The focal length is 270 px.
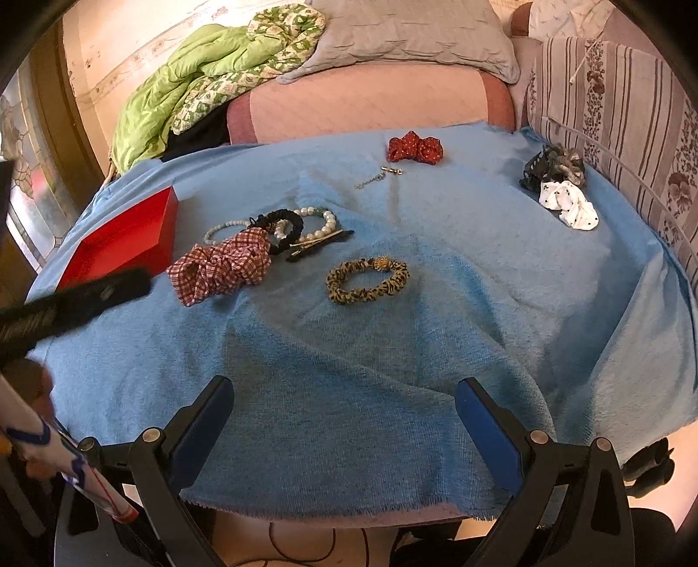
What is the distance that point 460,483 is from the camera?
10.6cm

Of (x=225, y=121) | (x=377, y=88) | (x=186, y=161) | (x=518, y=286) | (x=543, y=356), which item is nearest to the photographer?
(x=543, y=356)

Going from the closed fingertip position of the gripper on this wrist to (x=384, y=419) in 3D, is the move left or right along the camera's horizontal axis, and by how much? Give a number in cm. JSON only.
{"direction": "right", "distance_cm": 2.2}

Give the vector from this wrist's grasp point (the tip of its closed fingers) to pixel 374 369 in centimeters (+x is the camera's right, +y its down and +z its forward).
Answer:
(1.7, 0.5, 2.6)

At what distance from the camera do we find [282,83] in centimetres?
51.0

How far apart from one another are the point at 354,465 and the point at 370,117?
69.4 centimetres

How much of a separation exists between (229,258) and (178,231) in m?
0.22

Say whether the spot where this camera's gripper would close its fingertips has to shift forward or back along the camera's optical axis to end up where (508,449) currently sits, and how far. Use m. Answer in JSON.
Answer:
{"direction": "back", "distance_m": 0.069}

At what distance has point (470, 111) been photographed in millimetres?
504

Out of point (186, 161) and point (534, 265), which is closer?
point (534, 265)

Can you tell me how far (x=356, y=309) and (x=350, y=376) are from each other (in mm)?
55

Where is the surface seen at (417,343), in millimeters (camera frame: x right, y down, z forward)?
(47, 27, 166)

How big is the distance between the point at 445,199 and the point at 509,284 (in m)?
0.14

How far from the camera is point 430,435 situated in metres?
0.13

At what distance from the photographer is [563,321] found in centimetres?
15.3

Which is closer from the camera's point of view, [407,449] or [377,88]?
[407,449]

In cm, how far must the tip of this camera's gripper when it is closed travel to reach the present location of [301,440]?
5.1

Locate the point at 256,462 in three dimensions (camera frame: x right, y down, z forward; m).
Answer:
(-0.051, 0.094, 0.129)

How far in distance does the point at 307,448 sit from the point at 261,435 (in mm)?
29

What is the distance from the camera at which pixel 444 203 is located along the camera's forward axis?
0.28 metres

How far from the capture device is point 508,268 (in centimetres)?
19.7

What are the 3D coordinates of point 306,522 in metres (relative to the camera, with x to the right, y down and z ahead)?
(-0.022, 0.127, 0.113)

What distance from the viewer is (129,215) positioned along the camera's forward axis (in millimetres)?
364

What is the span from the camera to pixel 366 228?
10.11 inches

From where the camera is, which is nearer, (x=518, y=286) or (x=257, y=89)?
(x=518, y=286)

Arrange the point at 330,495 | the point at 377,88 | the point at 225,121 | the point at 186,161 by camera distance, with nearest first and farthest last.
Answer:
the point at 330,495, the point at 377,88, the point at 186,161, the point at 225,121
